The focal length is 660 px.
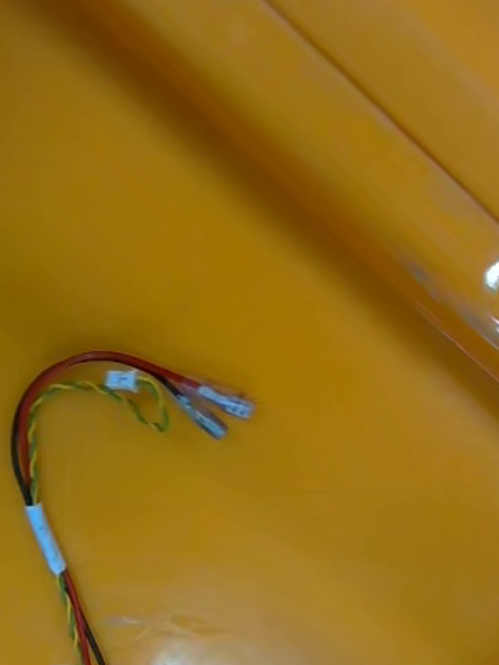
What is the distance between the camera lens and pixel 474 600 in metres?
0.205

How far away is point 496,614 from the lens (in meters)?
0.206

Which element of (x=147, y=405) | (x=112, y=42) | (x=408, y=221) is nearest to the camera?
(x=408, y=221)

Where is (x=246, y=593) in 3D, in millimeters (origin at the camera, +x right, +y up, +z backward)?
(-1, -84, -206)

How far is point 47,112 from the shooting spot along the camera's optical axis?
0.578ft

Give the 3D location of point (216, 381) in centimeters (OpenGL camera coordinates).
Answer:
(-1.0, -1.4, -19.1)

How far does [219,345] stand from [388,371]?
49mm

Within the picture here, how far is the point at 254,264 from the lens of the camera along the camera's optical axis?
0.183 meters

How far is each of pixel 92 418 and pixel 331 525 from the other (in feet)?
0.260

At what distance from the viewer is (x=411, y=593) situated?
205 mm

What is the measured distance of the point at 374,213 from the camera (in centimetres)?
11.7

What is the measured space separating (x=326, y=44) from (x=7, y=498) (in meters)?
0.159

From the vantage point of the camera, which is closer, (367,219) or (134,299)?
(367,219)

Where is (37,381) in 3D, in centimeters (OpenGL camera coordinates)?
(-6.1, -1.4, -19.2)

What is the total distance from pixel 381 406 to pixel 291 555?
0.182 ft

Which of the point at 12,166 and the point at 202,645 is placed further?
the point at 202,645

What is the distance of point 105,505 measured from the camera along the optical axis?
200 millimetres

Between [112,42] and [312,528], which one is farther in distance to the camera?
[312,528]

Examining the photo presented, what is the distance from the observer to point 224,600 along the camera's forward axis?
0.679 feet

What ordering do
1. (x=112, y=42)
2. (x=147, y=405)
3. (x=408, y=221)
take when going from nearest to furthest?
(x=408, y=221)
(x=112, y=42)
(x=147, y=405)

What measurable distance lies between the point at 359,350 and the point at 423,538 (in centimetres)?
6.5

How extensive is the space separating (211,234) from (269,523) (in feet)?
0.292

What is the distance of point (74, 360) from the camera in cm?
18.9
